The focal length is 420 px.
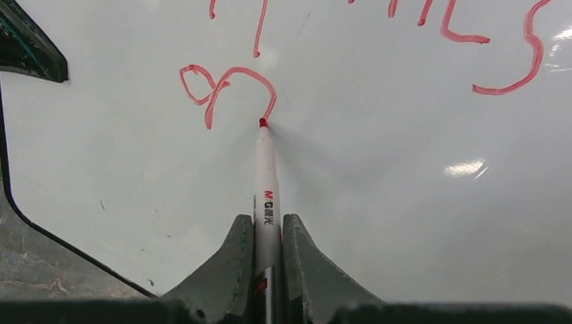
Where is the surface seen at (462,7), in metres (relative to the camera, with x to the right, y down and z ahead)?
(0.058, -0.051, 0.141)

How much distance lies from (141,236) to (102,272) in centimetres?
8.5

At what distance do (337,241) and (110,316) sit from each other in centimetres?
17.9

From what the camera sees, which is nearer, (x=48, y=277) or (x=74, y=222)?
(x=74, y=222)

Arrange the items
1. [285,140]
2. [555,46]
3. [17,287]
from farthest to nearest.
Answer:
[17,287] → [285,140] → [555,46]

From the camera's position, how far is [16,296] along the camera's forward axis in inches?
12.33

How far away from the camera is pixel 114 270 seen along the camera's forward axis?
287 mm

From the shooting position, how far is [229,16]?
0.171 meters

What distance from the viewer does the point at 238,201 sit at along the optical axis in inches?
8.56

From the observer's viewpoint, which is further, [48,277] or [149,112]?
[48,277]

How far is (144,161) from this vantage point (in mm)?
228

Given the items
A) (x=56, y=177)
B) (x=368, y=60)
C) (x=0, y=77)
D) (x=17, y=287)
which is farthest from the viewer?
(x=17, y=287)

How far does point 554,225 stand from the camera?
0.163m

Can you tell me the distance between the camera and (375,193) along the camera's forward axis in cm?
18.5

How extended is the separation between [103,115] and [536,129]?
7.85 inches

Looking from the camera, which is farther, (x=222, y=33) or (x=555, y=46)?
(x=222, y=33)

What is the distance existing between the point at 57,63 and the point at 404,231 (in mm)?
189

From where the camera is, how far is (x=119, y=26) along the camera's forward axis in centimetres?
19.3

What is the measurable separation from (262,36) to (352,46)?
37mm

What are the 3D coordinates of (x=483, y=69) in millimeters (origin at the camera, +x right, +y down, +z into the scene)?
(68, -32, 147)

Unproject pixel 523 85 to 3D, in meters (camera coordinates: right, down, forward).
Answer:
(0.080, -0.026, 0.145)

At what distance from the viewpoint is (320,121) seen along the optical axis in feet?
0.586

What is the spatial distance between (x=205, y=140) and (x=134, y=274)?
0.434ft
